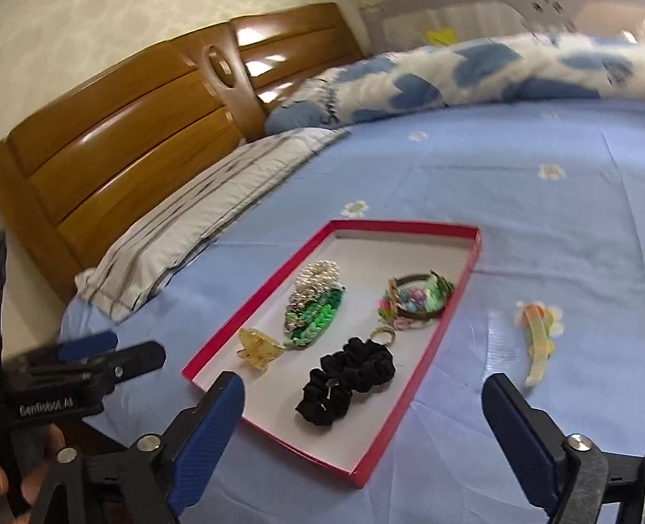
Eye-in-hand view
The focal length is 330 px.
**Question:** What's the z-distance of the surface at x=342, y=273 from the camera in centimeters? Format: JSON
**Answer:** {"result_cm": 39.2}

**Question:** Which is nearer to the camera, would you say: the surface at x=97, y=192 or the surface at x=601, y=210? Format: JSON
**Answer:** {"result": "surface at x=601, y=210"}

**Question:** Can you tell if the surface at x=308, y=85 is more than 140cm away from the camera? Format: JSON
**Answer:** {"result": false}

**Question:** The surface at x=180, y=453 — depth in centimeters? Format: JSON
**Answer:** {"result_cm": 6.9}

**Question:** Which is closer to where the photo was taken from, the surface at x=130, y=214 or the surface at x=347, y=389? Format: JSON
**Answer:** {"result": "surface at x=347, y=389"}

